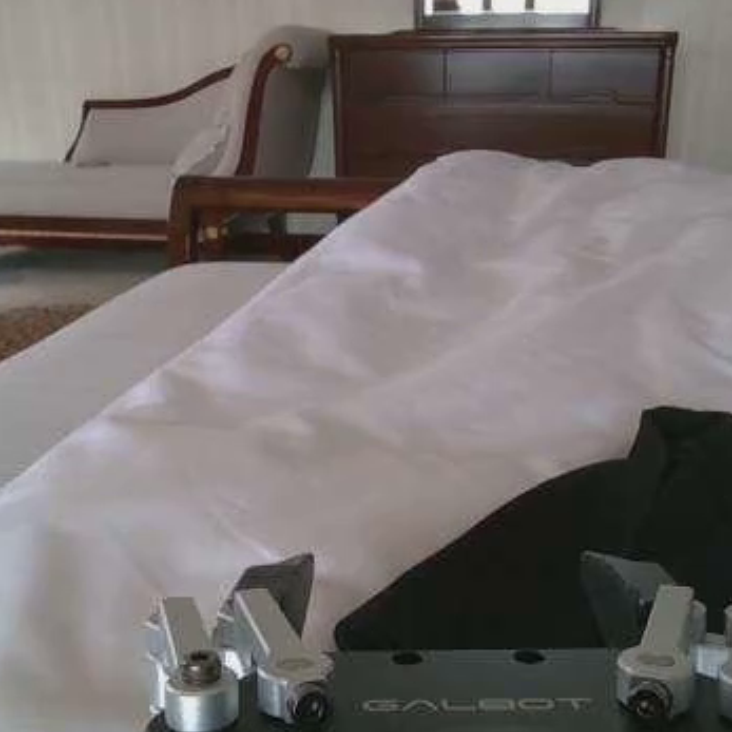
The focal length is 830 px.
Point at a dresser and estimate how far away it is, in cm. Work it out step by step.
Location: (545, 93)
Edges: (335, 108), (670, 89)
Apparent size = √((670 − 335)² + (108 − 89)²) = 336 px
Physical size ≈ 114.3 cm
Distance from the camera = focal length × physical size / apparent size = 830 × 114.3 / 336 = 282.3 cm
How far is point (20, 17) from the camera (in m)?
3.458
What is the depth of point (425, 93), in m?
2.871
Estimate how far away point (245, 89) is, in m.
2.702
